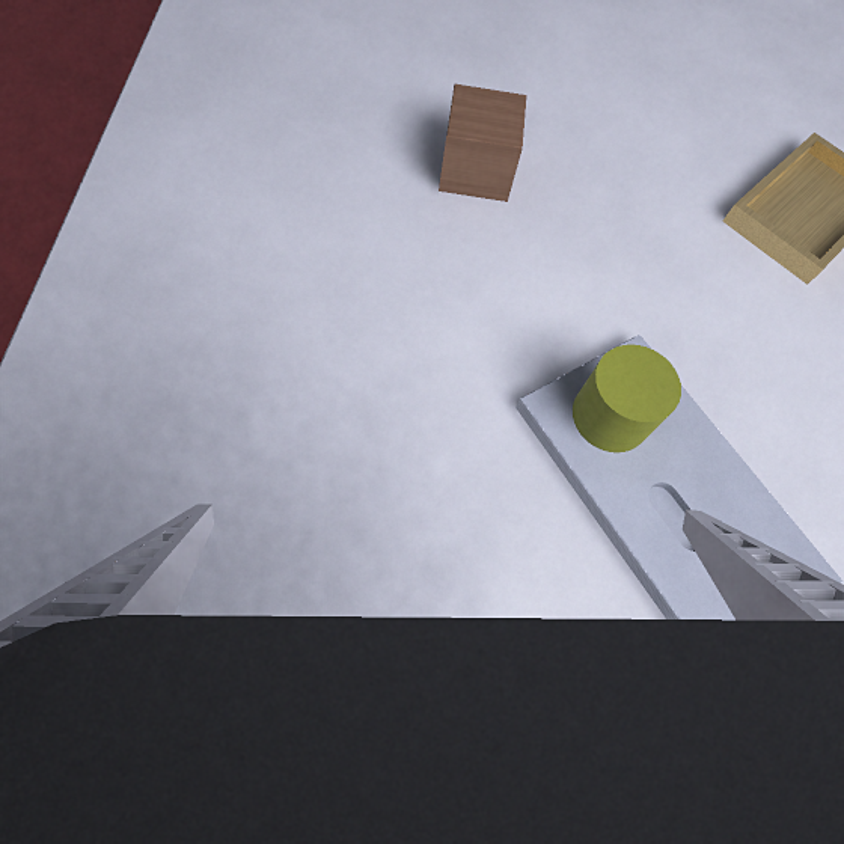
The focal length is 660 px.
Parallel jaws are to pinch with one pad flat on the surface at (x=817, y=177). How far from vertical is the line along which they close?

~0°

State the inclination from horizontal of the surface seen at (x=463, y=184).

~90°

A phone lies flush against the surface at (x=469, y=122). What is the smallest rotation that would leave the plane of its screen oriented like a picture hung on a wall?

~90°

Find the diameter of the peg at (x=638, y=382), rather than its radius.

~0.03 meters

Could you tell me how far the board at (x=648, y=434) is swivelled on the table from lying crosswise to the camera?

~59°

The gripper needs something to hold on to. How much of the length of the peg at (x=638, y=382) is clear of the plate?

~0.03 meters

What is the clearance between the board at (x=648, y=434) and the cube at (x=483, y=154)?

~0.10 meters

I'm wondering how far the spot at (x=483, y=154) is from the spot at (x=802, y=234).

~0.17 meters

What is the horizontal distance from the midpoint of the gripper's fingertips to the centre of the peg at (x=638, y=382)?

~0.11 meters

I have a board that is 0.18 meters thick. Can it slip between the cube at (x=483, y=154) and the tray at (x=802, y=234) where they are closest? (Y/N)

N

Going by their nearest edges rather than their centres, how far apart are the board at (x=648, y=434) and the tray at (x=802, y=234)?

~0.10 meters

